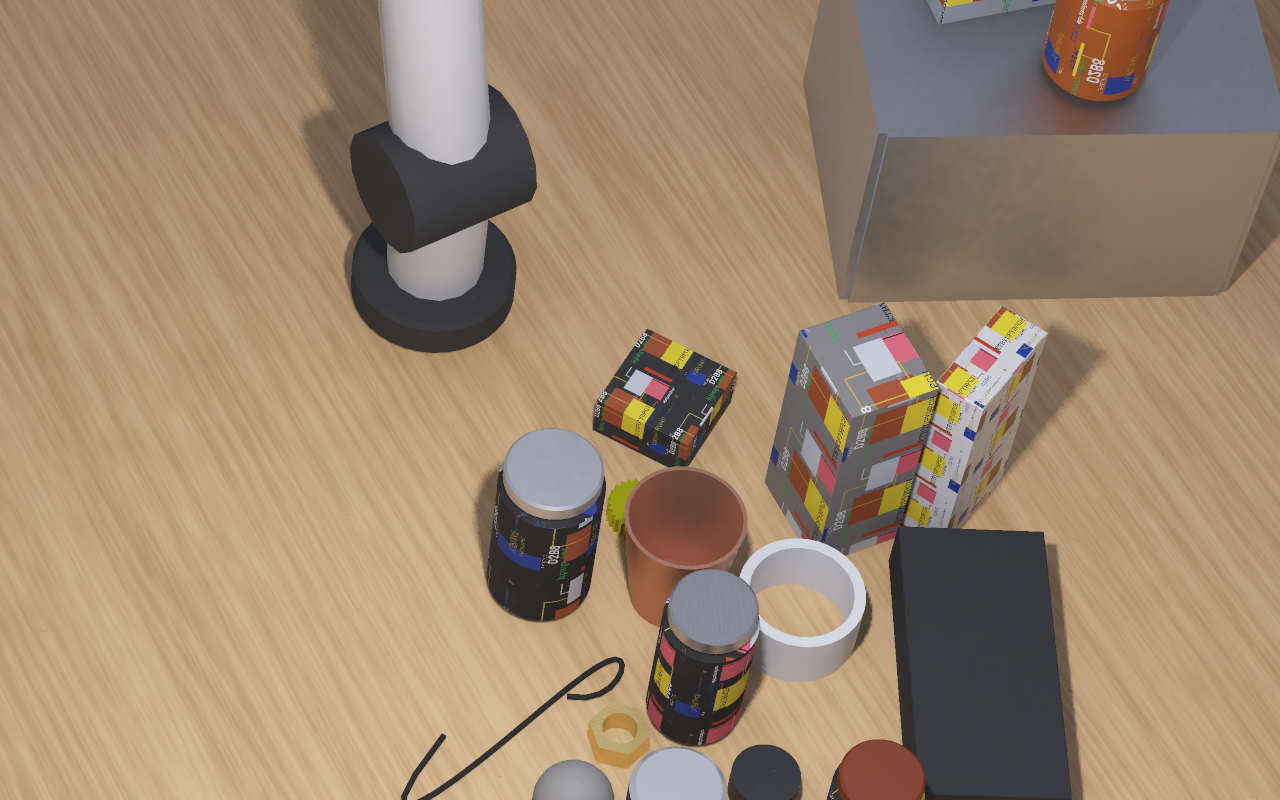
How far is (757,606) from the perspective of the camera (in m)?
2.46

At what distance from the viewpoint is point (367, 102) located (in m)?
2.87

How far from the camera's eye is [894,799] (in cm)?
242.8

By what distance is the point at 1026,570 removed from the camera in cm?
261.2

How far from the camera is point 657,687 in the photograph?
2.52 m

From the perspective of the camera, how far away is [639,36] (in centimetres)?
294.0

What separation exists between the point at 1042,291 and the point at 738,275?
0.780 ft

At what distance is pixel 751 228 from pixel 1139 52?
0.36 meters

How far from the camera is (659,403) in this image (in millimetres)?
2676

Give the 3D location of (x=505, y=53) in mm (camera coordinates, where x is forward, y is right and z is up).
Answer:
(2915, -109, 280)

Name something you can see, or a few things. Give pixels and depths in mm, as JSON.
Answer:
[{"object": "nut", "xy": [623, 721], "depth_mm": 2547}]

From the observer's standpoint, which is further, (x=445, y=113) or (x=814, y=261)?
(x=814, y=261)

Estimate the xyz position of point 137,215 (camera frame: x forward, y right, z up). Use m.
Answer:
(2.780, -0.387, 0.142)

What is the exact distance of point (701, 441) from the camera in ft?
8.84

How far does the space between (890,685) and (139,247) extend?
0.67 meters

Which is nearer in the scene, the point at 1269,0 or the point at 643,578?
the point at 643,578

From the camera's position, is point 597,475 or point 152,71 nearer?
point 597,475

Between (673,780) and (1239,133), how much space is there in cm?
68.0
